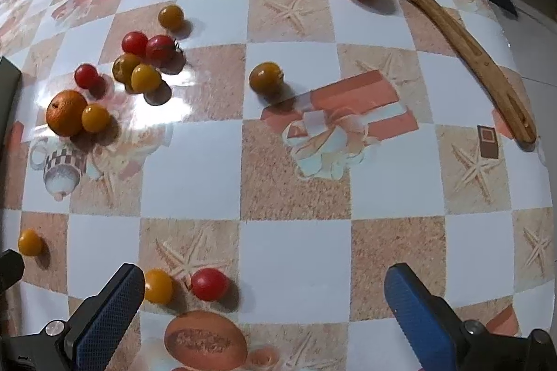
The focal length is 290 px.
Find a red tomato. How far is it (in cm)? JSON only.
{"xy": [208, 283], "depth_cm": 14.7}
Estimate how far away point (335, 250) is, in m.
0.161
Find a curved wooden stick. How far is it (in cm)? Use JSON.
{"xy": [447, 22], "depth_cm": 17.4}
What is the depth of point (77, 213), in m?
0.178
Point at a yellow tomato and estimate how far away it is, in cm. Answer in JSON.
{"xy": [158, 286], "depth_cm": 15.0}
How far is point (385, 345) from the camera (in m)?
0.146
